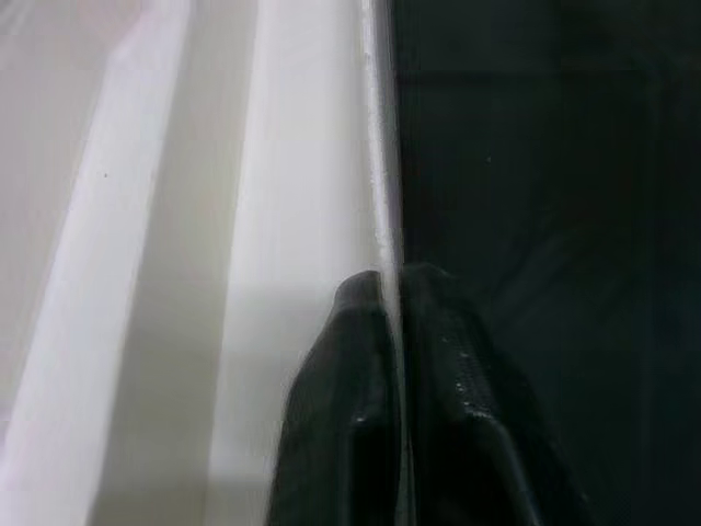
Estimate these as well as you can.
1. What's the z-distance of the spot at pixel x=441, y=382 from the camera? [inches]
2.5
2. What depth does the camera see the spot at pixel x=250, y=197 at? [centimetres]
17.6
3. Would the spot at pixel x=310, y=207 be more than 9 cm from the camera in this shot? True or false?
True.
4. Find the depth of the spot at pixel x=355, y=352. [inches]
2.6
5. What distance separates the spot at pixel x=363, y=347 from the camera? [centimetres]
6.5
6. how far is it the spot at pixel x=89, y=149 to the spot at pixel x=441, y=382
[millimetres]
225
